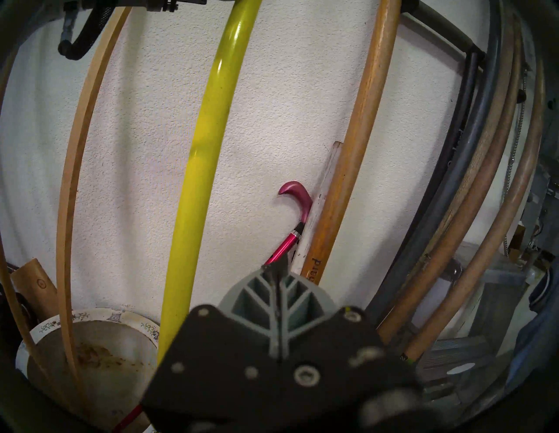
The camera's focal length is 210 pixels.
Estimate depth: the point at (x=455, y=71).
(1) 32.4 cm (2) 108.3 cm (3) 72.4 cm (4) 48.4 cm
(1)
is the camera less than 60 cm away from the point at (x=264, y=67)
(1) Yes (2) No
(1)
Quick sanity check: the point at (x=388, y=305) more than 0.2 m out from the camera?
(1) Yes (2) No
(1)
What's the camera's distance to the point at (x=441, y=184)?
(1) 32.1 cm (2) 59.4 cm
(1)
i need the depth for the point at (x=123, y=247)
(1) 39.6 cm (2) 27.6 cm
(1)
